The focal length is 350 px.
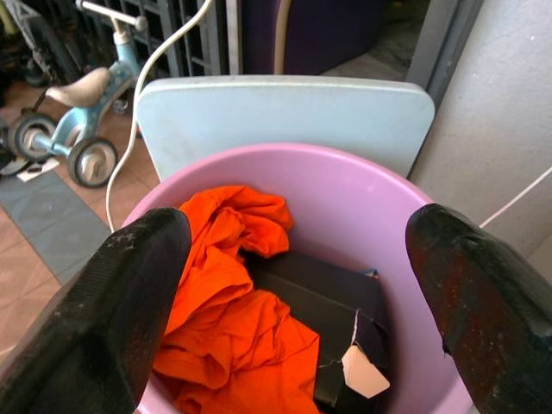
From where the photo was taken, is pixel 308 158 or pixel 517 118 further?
pixel 517 118

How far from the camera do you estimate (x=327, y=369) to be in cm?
32.6

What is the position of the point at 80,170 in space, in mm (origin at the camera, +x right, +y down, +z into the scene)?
(-612, -109, 1092)

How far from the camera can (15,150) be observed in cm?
116.0

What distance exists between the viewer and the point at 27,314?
2.905ft

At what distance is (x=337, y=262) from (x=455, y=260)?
39.2cm

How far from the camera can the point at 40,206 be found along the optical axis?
1112mm

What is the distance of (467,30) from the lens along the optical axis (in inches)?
24.63

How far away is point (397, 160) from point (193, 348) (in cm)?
33.8

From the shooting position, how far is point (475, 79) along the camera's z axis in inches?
27.14

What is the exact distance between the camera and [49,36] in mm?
1240

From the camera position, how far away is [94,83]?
1.162m

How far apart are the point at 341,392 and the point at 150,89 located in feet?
1.235

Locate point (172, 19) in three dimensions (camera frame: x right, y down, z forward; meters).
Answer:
(-0.346, -0.620, 1.165)

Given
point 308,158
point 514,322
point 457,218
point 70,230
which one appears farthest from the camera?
point 70,230

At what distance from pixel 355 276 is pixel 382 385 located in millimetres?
126

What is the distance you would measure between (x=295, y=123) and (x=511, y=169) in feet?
1.813

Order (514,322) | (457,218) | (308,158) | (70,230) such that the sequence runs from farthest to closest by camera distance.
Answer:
(70,230), (308,158), (457,218), (514,322)

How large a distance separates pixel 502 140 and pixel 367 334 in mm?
586

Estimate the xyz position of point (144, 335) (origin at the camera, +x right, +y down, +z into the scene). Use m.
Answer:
(-0.026, 0.026, 0.070)

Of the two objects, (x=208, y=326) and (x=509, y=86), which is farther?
(x=509, y=86)

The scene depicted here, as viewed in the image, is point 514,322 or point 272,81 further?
point 272,81

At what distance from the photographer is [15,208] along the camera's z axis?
110.5cm
